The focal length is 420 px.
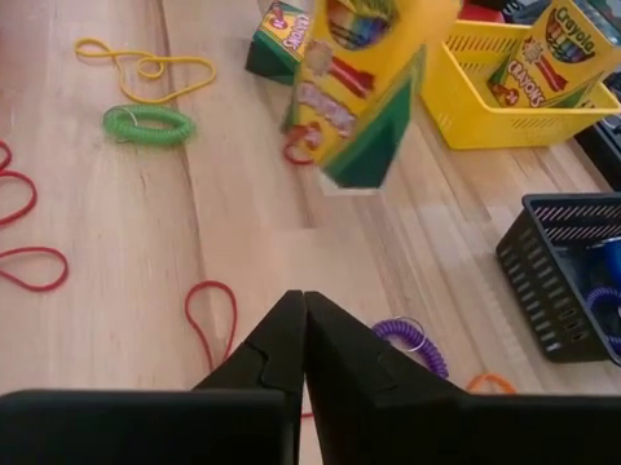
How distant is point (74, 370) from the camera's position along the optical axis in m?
0.198

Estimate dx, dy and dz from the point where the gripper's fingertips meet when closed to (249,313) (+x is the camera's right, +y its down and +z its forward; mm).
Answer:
(-36, 28, 134)

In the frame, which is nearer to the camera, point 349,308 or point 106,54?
point 349,308

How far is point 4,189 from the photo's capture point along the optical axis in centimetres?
23.4

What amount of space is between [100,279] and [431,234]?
22.9 cm

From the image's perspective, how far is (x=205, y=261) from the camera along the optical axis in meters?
0.251

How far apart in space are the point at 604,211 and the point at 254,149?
263mm

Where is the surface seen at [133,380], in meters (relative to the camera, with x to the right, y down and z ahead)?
(-0.090, 0.076, 0.205)

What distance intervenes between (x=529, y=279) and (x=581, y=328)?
1.77 inches

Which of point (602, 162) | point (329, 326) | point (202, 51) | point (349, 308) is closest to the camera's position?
point (329, 326)

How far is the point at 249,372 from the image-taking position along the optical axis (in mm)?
63

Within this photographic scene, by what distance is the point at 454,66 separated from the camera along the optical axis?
13.65 inches

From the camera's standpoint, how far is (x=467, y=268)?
1.030ft

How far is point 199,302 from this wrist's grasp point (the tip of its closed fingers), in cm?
14.4

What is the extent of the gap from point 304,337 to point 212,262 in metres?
0.182

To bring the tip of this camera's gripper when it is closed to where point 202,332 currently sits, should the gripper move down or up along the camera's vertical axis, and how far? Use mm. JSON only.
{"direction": "down", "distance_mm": 37}

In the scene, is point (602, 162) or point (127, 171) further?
point (602, 162)

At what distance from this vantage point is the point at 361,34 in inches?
9.31

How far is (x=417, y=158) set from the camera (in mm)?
360

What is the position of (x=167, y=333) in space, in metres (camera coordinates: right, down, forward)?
(-0.079, 0.056, 0.222)

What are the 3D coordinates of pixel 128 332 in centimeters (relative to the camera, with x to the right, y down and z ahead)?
(-9.8, 5.4, 21.6)

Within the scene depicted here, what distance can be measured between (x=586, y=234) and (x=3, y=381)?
0.402m

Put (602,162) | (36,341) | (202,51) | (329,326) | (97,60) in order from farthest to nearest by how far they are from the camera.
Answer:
1. (602,162)
2. (202,51)
3. (97,60)
4. (36,341)
5. (329,326)

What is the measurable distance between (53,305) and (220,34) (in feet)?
0.905

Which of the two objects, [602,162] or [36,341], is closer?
[36,341]

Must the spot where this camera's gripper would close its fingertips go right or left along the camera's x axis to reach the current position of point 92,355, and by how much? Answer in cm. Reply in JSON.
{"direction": "left", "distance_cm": 11.2}

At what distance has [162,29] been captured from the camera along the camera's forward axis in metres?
0.351
